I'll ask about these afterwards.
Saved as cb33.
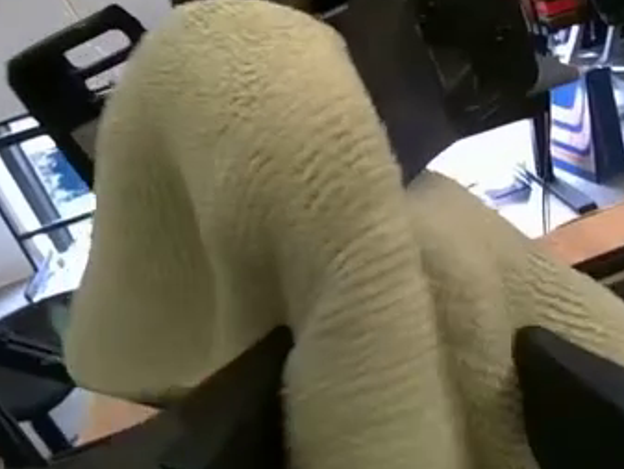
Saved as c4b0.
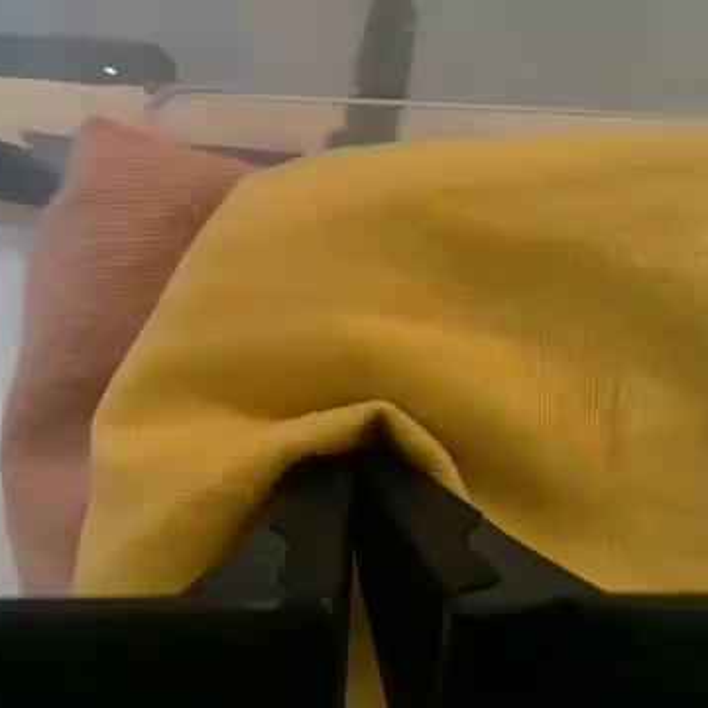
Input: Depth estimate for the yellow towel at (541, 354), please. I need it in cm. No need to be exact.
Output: 13 cm
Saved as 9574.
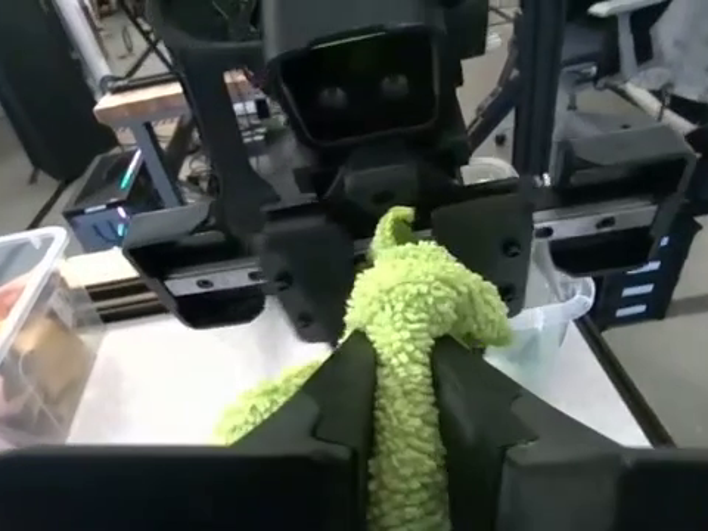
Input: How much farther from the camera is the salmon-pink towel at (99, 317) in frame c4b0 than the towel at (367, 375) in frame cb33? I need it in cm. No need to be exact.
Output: 6 cm
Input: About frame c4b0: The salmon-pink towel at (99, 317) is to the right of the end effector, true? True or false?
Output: false
